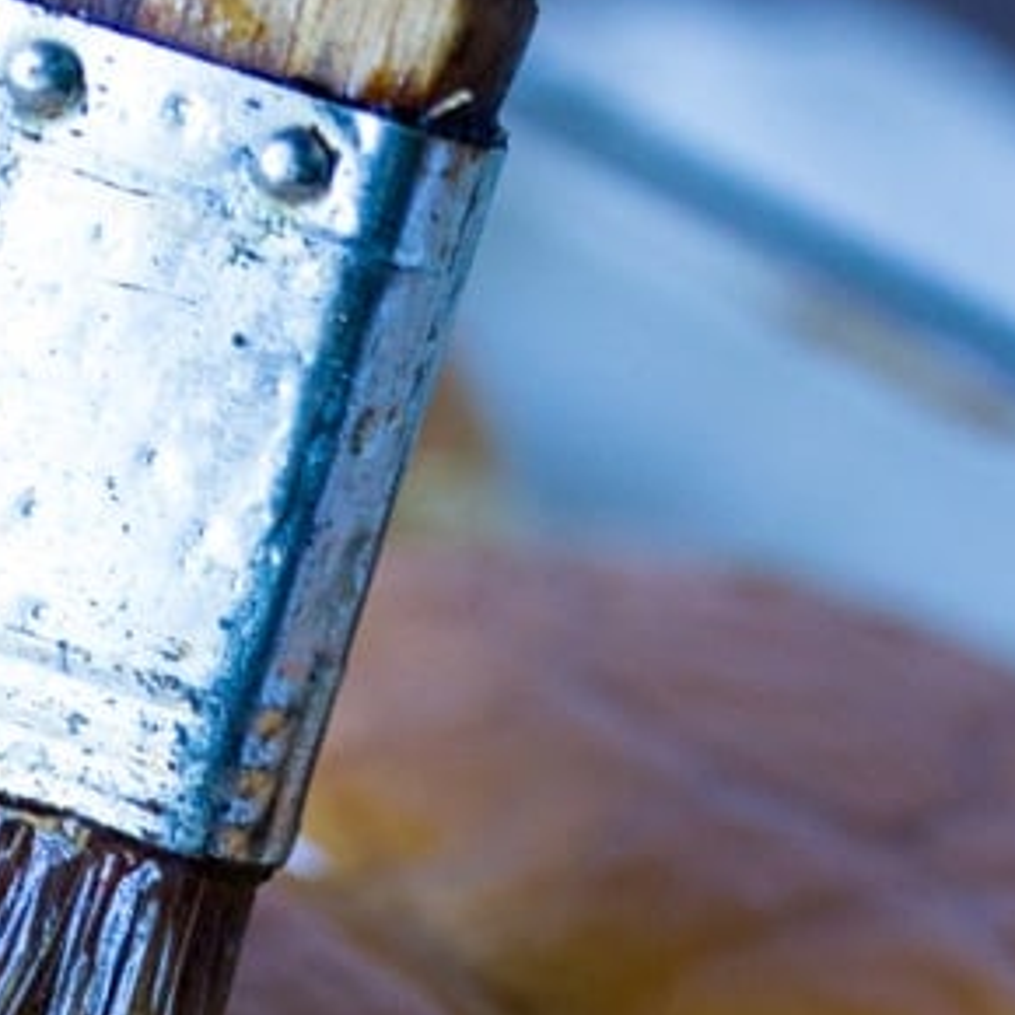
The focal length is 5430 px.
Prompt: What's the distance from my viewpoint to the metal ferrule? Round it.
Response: 9 inches

